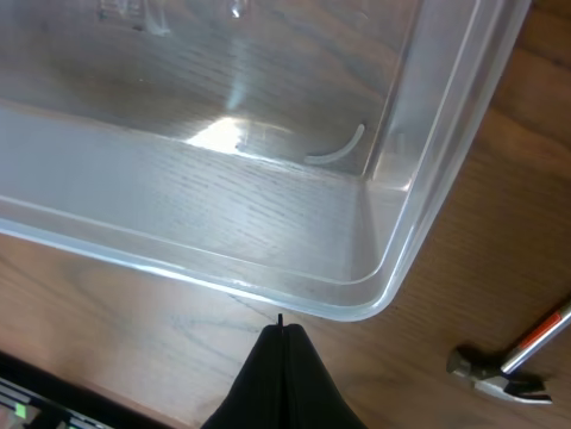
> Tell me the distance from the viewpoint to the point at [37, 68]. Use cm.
23.3
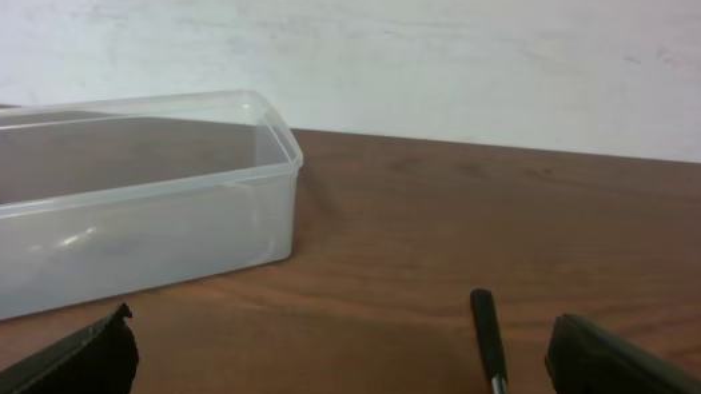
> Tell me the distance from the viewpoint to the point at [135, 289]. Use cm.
33.9
